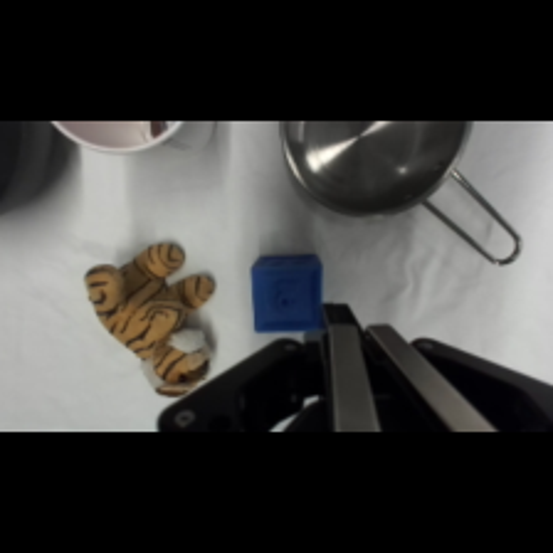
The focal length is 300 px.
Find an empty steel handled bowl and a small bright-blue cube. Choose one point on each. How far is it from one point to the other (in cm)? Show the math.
Empty steel handled bowl: at (376, 164), depth ≈ 26.4 cm
Small bright-blue cube: at (287, 295), depth ≈ 24.0 cm
Gap in the image plane ≈ 14.0 cm
Depth gap = 26.4 − 24.0 = 2.4 cm
Straight-line distance = √(gap in the image plane² + depth gap²) = √(14.0² + 2.4²) = 14.2 cm
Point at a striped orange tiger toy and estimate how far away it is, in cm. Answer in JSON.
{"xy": [149, 309], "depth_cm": 23.9}
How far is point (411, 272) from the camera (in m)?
0.29
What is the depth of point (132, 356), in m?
0.32
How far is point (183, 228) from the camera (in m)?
0.29
